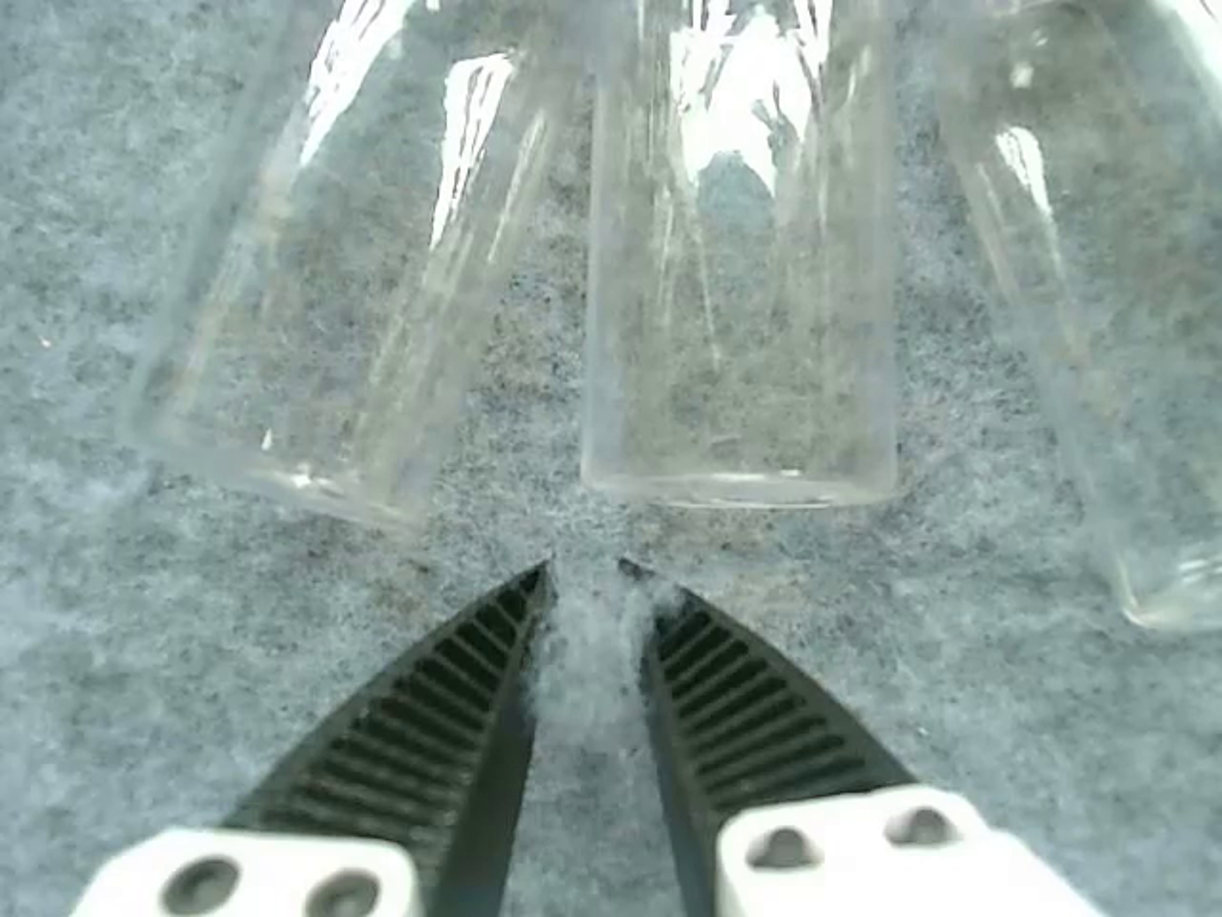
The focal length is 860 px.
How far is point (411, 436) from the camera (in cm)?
13.7
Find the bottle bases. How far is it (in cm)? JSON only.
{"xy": [734, 461], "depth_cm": 13.4}
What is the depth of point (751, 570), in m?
0.13
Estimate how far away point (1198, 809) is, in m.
0.13
